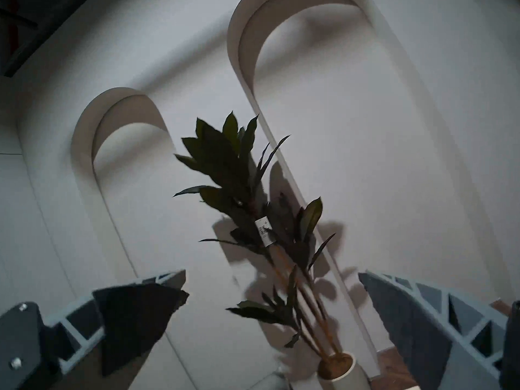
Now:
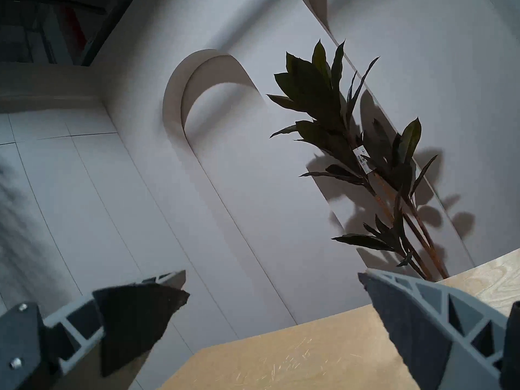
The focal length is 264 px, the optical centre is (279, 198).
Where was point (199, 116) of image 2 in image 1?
[110, 152]
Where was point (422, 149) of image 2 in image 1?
[327, 221]
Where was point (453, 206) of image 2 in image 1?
[350, 277]
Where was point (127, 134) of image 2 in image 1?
[32, 158]
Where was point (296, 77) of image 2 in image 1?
[205, 143]
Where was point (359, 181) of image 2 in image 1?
[260, 250]
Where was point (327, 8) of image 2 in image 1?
[254, 72]
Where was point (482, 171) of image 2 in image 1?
[379, 247]
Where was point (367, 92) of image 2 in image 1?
[277, 163]
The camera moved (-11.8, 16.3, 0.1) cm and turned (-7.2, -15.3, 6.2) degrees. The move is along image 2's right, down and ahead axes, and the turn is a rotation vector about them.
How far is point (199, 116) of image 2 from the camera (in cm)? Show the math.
Same point in image 1: (110, 152)
Lens distortion: too large to triangulate
Depth by eye ~ 198.0 cm
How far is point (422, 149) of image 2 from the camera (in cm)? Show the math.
Same point in image 1: (327, 221)
Lens distortion: too large to triangulate
Depth by eye ~ 139.4 cm
